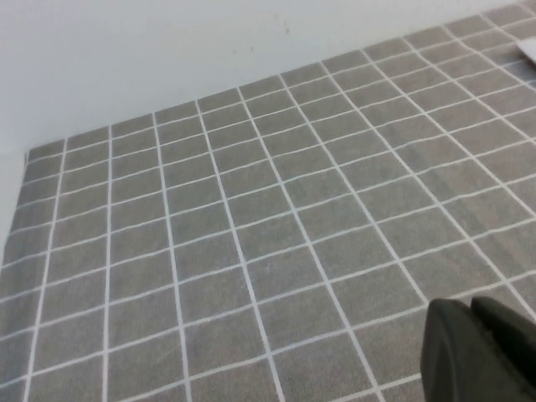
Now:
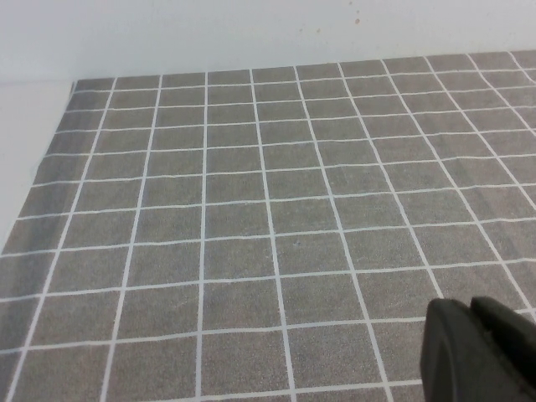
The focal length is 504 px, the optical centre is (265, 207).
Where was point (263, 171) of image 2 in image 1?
[224, 200]
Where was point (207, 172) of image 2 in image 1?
[170, 214]
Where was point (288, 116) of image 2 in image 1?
[240, 139]
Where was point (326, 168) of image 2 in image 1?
[284, 183]
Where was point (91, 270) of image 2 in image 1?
[71, 341]
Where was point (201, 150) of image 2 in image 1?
[160, 192]
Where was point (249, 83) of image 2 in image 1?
[197, 114]
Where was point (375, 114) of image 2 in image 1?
[323, 117]
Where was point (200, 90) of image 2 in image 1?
[150, 131]
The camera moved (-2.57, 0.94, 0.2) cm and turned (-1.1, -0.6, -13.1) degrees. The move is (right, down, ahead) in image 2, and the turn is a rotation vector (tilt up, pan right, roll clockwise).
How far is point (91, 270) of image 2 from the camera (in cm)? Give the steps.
In image 1: (71, 341)
Lens distortion: small
With the camera's turn undone = (71, 341) rotated by (1.1, 0.6, 13.1) degrees = (54, 284)
Shift in x = 54 - 91 = -37 px
Pixels from centre = 54 - 265 = -211 px
Depth = (focal length × move right - pixels from centre × move ahead) / shift = (504 × (-2.57) - (-211) × 0.2) / (-37) = (-1295.28 - (-42.2)) / (-37) = -1253.08 / (-37) = 33.9 cm
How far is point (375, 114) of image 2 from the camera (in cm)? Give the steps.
In image 1: (323, 117)
Lens distortion: small
With the camera's turn undone = (323, 117) rotated by (1.1, 0.6, 13.1) degrees = (349, 123)
Shift in x = 349 - 375 = -26 px
Pixels from centre = 349 - 265 = 84 px
Depth = (focal length × move right - pixels from centre × move ahead) / shift = (504 × (-2.57) - 84 × 0.2) / (-26) = (-1295.28 - 16.8) / (-26) = -1312.08 / (-26) = 50.5 cm
